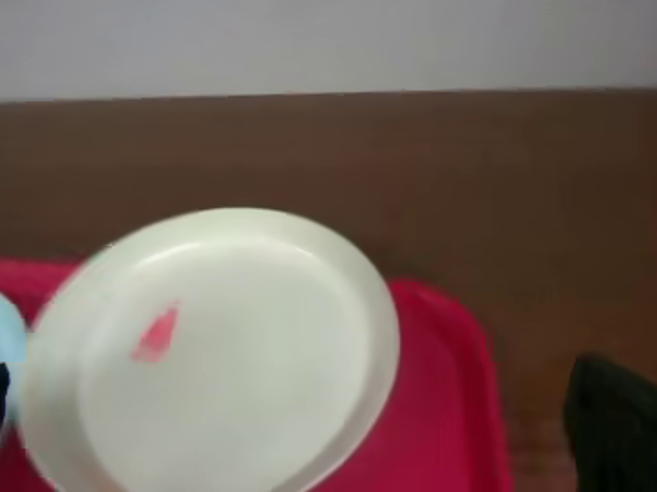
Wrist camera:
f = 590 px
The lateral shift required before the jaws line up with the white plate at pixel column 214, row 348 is 3.6 centimeters to the left.
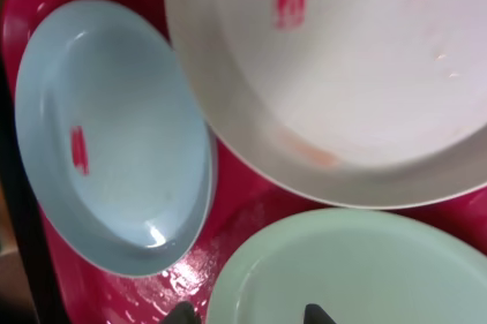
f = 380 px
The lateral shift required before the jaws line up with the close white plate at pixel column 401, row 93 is 6.9 centimeters to the right.
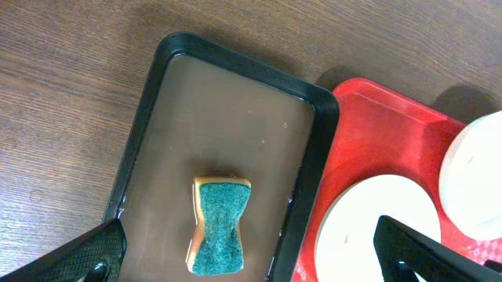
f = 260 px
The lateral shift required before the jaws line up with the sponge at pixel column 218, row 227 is 3.1 centimeters to the left.
